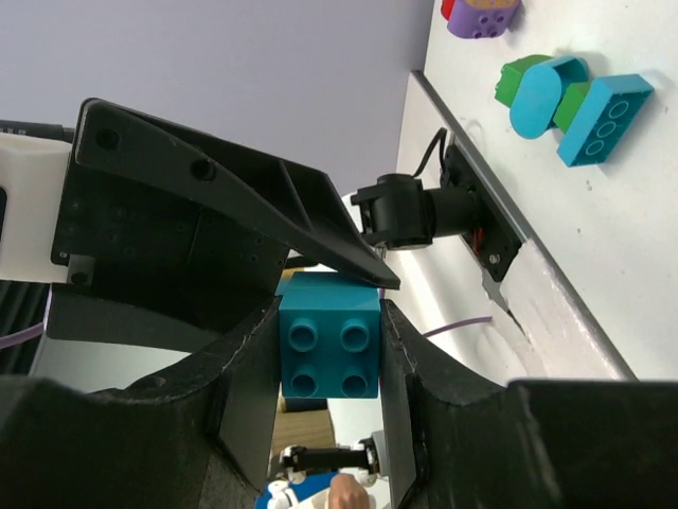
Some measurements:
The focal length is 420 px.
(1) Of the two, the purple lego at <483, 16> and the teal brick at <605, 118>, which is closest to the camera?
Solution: the teal brick
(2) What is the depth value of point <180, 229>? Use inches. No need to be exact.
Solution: 7 in
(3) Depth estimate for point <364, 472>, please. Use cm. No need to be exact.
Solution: 107 cm
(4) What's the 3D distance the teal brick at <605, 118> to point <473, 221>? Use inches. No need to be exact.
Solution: 9 in
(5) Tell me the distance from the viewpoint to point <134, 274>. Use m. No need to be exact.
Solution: 0.17 m
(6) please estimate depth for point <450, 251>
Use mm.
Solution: 651 mm
